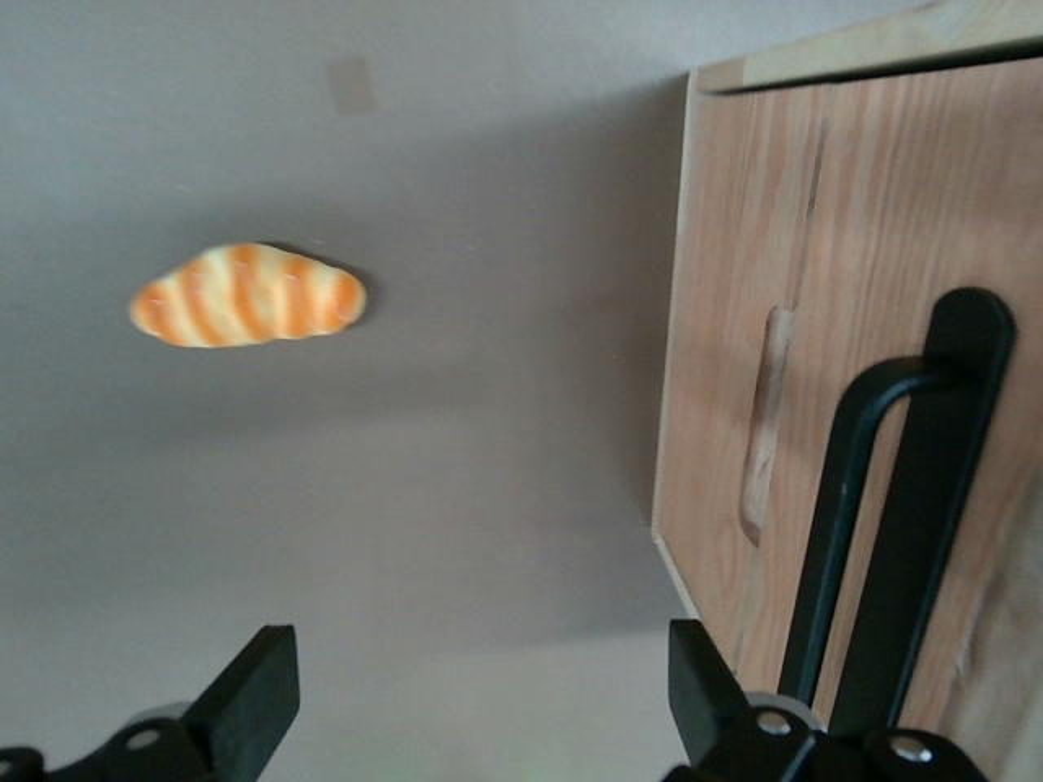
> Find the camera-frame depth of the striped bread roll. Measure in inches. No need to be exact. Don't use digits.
fifteen inches
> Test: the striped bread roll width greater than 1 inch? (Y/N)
Y
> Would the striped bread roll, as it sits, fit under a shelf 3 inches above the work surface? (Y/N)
Y
